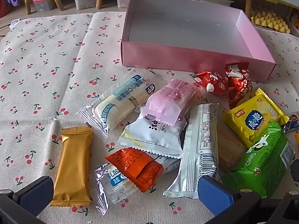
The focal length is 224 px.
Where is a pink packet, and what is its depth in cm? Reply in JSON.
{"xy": [168, 101], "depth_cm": 23.0}
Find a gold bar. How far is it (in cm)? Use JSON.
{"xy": [71, 164], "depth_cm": 22.6}
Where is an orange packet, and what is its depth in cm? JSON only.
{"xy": [138, 167], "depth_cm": 19.3}
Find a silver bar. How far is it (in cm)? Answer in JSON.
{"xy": [198, 153], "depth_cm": 18.6}
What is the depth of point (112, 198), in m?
0.21
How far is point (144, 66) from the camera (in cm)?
32.6
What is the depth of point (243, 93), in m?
0.28
